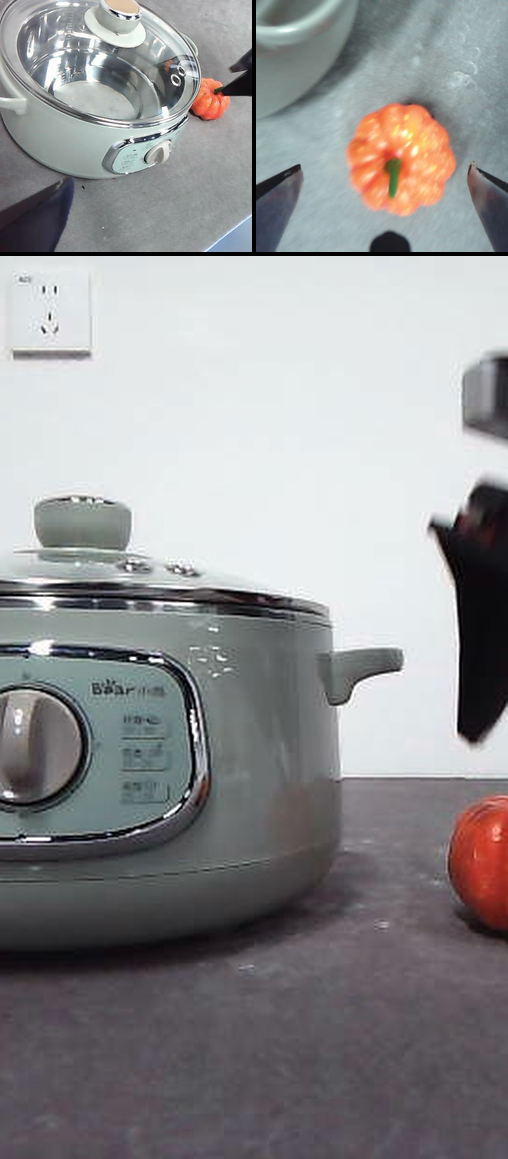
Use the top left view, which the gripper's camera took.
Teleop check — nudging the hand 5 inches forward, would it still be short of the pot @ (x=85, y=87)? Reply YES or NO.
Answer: YES
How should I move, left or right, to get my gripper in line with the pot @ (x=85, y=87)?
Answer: Left.
